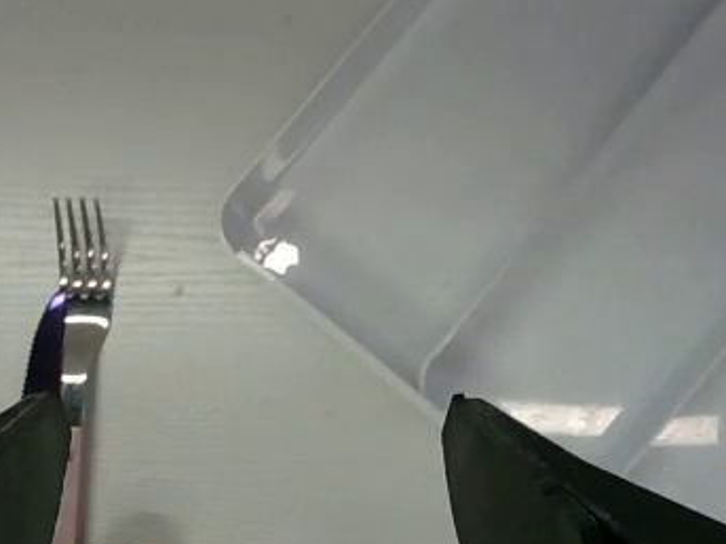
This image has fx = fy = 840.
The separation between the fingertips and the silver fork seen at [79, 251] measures 243 millimetres.
